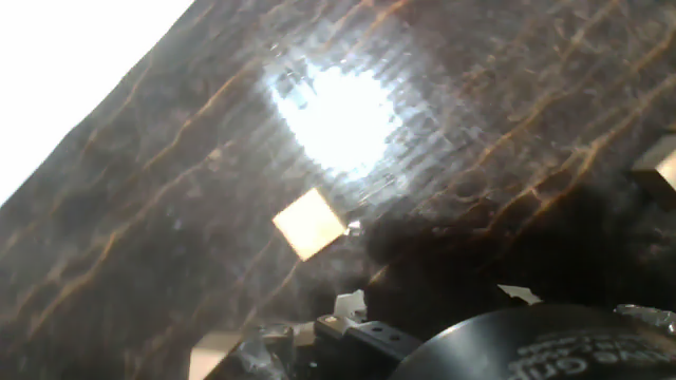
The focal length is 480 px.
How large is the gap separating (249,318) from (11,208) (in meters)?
0.159

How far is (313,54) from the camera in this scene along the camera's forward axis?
0.275m

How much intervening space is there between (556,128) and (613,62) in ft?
0.155

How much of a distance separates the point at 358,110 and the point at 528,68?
0.098m

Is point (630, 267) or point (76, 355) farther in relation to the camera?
point (76, 355)

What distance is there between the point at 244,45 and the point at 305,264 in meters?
0.132

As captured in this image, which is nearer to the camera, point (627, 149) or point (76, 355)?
point (627, 149)

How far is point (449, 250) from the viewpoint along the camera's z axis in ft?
0.895

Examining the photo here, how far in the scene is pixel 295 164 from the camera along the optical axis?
278mm

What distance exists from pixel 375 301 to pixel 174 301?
0.118 m

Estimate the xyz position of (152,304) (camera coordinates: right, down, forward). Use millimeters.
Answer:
(-114, 66, 284)

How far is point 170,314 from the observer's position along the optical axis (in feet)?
0.929

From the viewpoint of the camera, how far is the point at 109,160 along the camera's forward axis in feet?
0.932

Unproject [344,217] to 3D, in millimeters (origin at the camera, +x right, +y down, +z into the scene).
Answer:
(0, 14, 276)

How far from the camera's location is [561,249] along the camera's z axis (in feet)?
0.882

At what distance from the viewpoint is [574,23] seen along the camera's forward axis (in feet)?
0.874

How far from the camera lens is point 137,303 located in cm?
28.4

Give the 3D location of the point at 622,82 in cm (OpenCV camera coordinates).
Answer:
(15.3, -6.1, 26.5)

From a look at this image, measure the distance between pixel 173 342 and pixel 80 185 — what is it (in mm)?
108

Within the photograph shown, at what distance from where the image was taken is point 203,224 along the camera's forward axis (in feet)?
0.923
